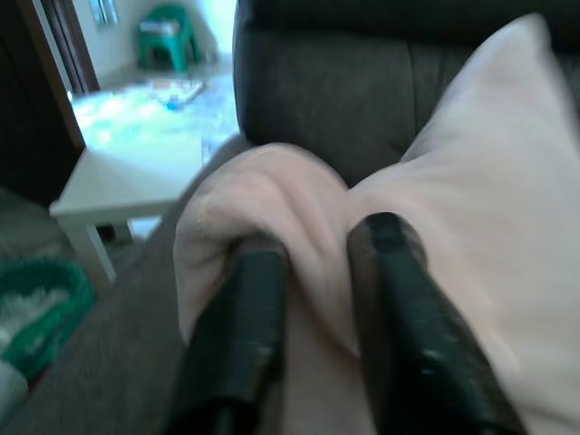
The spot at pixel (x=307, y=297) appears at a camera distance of 3 inches.
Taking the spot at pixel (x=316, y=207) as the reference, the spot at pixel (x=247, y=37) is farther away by 19 inches.
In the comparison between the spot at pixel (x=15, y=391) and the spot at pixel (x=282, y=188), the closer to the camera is the spot at pixel (x=282, y=188).
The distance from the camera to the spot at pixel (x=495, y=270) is 5 inches.
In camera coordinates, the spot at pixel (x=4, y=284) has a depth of 32 inches.
